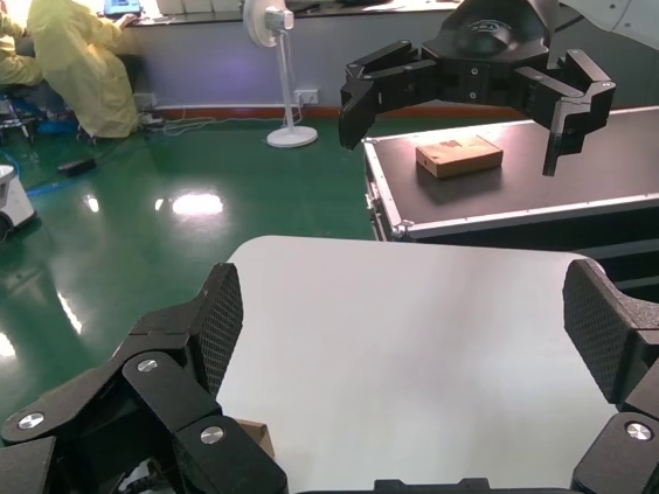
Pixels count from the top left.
Measured from the camera, the closer of the white table at [399, 350] and the spot at [477, 215] is the white table at [399, 350].
Between the spot at [184, 50] and the spot at [638, 222], the one that comes first in depth is the spot at [638, 222].
Checking the spot at [215, 261] against the spot at [88, 118], the farther from the camera turns out to be the spot at [88, 118].
